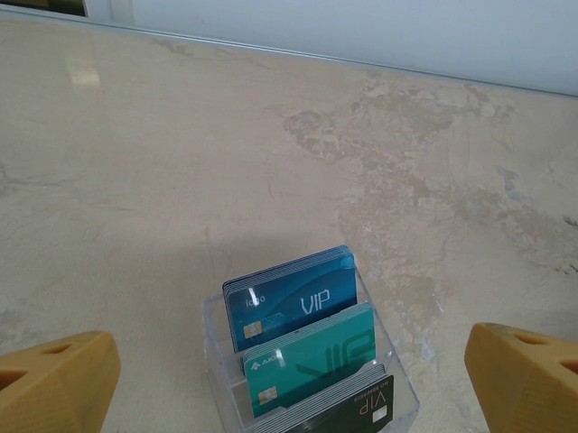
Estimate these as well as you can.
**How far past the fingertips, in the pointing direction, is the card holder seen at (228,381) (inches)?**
2.3 in

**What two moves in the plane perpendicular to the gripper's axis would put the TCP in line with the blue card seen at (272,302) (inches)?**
Left 0.4 in and down 2.6 in

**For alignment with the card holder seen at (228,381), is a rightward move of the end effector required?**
Nope

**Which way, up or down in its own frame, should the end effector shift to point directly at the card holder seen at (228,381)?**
Down

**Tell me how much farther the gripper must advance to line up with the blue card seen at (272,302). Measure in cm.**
9.3 cm

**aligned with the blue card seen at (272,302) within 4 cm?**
Nope

